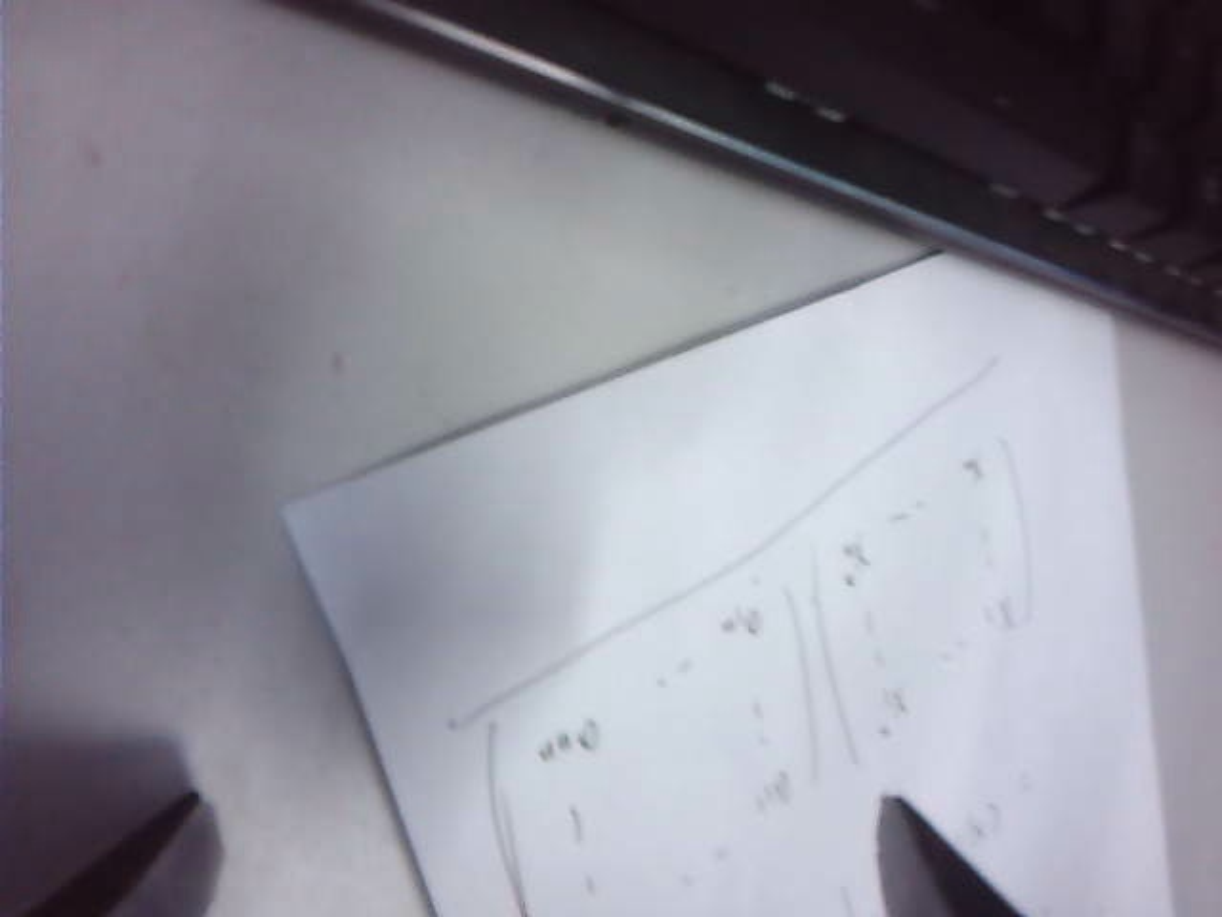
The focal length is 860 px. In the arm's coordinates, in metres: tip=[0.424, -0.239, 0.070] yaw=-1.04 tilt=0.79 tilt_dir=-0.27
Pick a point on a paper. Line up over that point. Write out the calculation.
Paper: at (799, 572)
Going straight down, the gripper lands at: (419, 729)
Offset right in the image ≈ 0.076 m
Offset up in the image ≈ 0.019 m
Image right, in the arm's axes = (cos(yaw), sin(yaw)) = (cos(-1.04), sin(-1.04)) = (0.506, -0.862)
Image up, in the arm's axes = (-sin(yaw), cos(yaw)) = (0.862, 0.506)
Move = offset right * image right + offset up * image up = 0.076 * (0.506, -0.862) + 0.019 * (0.862, 0.506) = (0.055, -0.056) m
New position = tip + move = (0.424, -0.239) + (0.055, -0.056) = (0.479, -0.295) m
Length of the move = sqrt(0.055^2 + (-0.056)^2) = 0.078 m
Lined up to begin with (within 0.02 m)? 0.078 >= 0.02, so no
